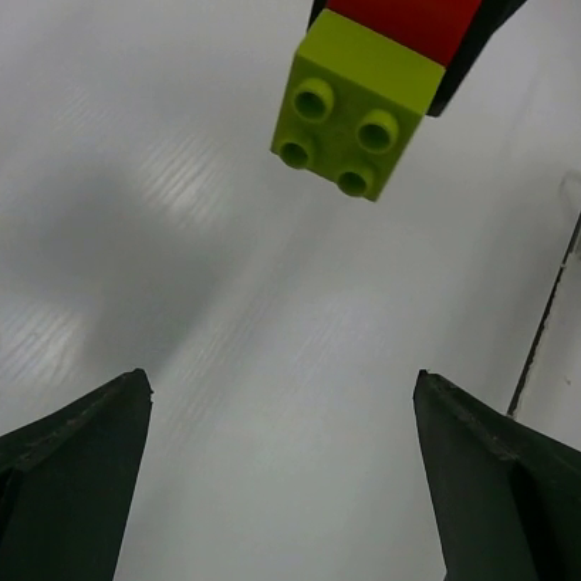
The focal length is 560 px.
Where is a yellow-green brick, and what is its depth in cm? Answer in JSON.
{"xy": [361, 90], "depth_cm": 12.1}
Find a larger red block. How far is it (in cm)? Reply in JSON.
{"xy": [424, 13], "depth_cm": 12.6}
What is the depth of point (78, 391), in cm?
30.4
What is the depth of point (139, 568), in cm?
30.2
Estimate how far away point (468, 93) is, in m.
0.506
